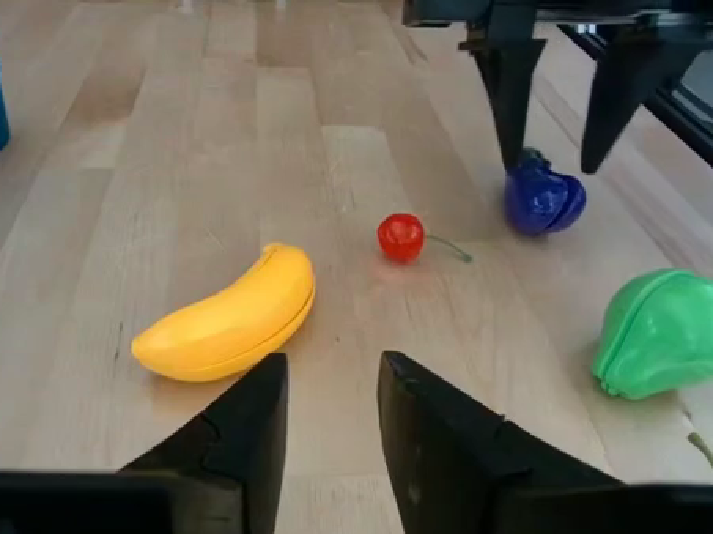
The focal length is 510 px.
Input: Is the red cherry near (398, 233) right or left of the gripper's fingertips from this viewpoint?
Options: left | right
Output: right
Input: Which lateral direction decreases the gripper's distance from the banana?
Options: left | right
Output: left
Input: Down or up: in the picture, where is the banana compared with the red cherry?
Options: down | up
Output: down
